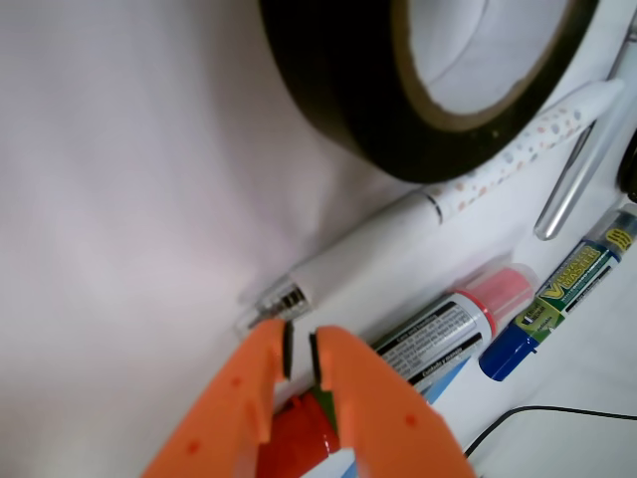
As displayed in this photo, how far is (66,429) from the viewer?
0.218 feet

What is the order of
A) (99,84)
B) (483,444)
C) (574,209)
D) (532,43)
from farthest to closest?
(483,444) > (574,209) > (532,43) > (99,84)

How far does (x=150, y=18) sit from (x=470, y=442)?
0.49m

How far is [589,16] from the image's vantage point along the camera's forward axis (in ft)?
0.20

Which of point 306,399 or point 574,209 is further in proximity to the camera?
point 574,209

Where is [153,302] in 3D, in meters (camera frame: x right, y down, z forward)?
(-0.032, 0.010, 0.062)

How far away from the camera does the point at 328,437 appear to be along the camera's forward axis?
0.10 m

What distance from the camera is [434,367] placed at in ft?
0.37

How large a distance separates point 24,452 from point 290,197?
0.235 feet

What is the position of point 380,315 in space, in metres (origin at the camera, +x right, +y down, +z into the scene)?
(0.017, 0.024, 0.113)

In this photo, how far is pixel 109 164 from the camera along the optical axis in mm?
47

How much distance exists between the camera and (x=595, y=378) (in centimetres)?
57.1

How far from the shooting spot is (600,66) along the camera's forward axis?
0.354 ft

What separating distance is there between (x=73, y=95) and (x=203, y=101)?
0.02m

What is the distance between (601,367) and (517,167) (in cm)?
65.0

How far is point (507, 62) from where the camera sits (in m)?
0.06

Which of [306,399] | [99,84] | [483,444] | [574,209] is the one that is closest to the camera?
[99,84]

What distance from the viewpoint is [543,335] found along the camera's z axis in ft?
0.67

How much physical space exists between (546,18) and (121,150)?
2.93 inches

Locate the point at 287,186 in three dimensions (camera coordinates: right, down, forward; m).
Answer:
(-0.008, -0.011, 0.065)

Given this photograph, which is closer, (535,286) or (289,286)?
(289,286)

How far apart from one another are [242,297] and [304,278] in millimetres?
14

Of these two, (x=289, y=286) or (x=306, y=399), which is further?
(x=306, y=399)
